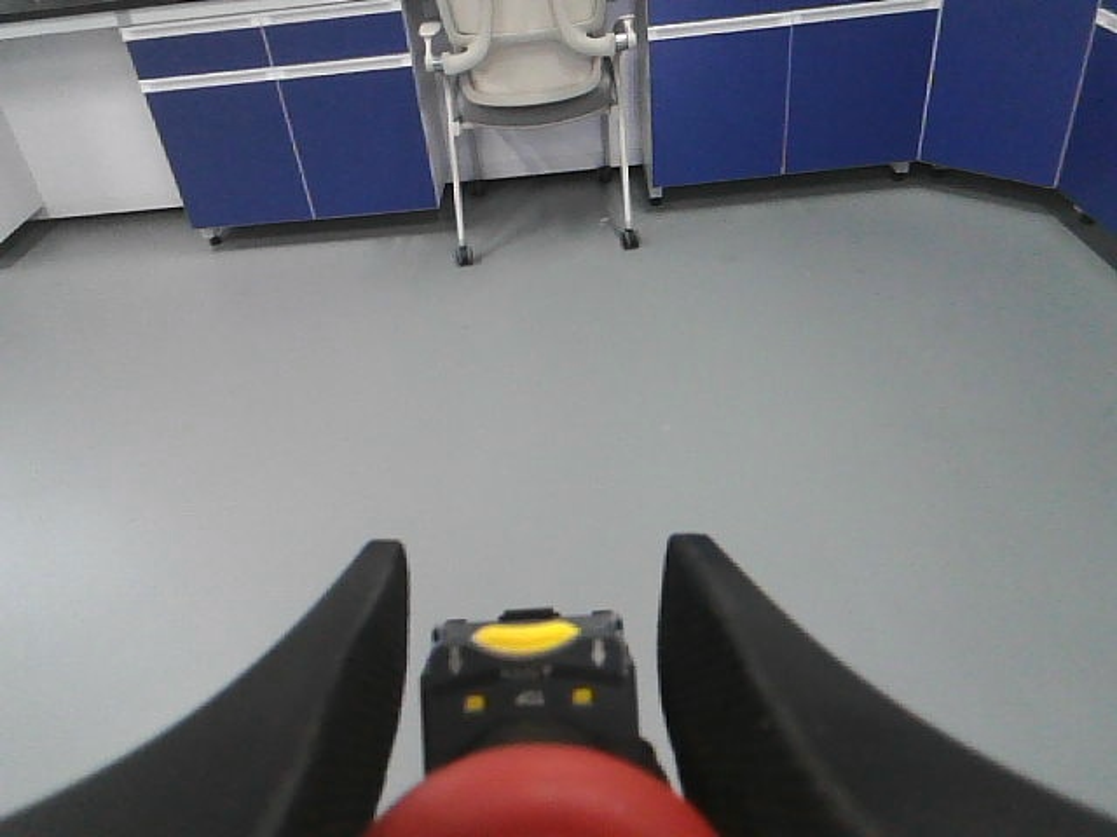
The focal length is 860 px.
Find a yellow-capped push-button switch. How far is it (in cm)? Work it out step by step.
Pixel: (501, 637)
Endpoints: (474, 642), (576, 635)
Size in the image = sqrt((576 - 474)^2 + (642 - 635)^2) = 102 px
Actual size ≈ 1.4 cm
Distance from the camera = focal length * actual size / size in the image = 860 * 1.4 / 102 = 11.8 cm
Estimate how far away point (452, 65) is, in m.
2.273
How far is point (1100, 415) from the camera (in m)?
1.631
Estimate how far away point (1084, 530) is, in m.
1.384
